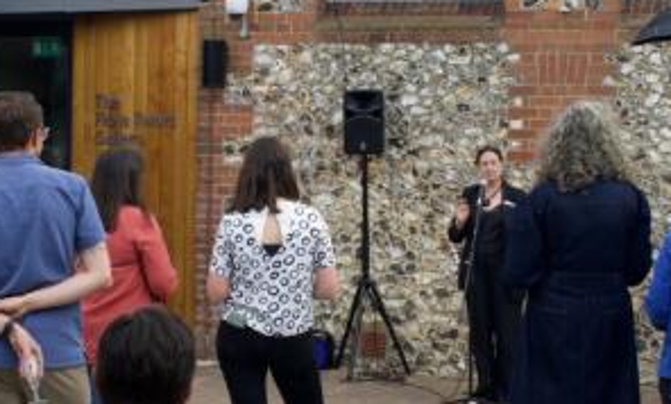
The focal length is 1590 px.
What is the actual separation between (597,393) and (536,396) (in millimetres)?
244

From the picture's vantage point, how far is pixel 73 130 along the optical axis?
46.2ft

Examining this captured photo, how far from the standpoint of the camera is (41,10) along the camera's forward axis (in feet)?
46.4

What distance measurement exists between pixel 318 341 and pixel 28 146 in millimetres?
1717

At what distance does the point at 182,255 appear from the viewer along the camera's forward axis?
13.4m

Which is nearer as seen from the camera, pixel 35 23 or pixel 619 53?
pixel 619 53

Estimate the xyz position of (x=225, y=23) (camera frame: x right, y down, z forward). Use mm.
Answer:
(-906, -1466, 13185)

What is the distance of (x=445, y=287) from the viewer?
12.5m

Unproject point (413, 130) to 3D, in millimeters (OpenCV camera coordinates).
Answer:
(621, -567, 12656)

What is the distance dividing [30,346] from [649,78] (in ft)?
25.1

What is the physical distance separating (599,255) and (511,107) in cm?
625

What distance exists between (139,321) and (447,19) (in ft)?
30.9

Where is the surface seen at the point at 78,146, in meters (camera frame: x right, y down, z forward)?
(-2.26, -0.49, 14.03)

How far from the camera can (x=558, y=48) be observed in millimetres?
12278

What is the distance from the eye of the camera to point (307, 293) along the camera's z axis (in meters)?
6.56

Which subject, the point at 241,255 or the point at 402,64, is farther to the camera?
the point at 402,64

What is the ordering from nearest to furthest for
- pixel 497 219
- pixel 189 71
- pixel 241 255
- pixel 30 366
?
pixel 30 366
pixel 241 255
pixel 497 219
pixel 189 71

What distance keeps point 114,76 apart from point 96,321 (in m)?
7.32

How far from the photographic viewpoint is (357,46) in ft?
42.0

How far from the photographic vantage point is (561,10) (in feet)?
40.3

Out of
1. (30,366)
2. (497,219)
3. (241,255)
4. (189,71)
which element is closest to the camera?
(30,366)

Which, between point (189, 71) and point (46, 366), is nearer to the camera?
point (46, 366)

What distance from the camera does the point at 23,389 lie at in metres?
5.57
